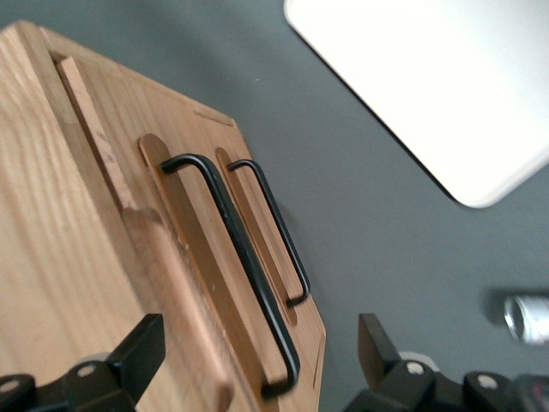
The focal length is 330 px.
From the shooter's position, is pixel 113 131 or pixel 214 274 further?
pixel 214 274

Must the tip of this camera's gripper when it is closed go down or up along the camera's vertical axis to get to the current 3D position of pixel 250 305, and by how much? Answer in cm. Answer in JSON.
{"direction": "down", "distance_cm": 2.0}

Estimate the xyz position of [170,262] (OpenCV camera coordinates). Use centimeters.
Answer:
(-6.1, 3.1, 18.5)

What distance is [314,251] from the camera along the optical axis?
474 mm

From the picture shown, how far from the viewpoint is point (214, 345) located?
0.617ft

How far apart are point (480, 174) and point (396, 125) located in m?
0.121

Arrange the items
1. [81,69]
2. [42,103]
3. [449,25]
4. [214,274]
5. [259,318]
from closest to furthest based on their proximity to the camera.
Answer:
1. [42,103]
2. [81,69]
3. [214,274]
4. [259,318]
5. [449,25]

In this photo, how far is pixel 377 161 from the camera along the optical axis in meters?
0.440

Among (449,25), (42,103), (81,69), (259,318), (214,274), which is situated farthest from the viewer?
(449,25)

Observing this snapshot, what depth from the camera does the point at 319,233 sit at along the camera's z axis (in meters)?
0.469

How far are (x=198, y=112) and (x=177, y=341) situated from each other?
0.242m

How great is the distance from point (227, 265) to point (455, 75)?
37.0 cm

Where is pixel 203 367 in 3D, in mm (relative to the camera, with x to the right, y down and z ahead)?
(-41, 89, 181)

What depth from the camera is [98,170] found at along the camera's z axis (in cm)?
16.5

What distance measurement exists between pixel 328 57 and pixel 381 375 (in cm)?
41.6

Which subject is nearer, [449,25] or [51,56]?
[51,56]

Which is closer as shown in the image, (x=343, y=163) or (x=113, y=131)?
(x=113, y=131)

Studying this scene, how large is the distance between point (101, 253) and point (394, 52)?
411 mm

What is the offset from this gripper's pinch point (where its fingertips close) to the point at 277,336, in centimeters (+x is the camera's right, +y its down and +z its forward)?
(0.9, 2.5, 4.2)

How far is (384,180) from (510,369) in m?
0.303

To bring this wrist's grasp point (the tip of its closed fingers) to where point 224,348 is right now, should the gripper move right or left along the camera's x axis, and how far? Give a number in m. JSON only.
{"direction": "left", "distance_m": 0.022}

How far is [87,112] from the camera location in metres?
0.168

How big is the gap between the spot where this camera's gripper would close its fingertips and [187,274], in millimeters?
54

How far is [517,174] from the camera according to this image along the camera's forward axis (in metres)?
0.405

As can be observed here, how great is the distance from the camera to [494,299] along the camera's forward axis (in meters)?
0.431

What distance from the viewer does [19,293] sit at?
173mm

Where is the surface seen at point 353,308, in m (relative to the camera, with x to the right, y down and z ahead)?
(0.108, 0.146, 0.473)
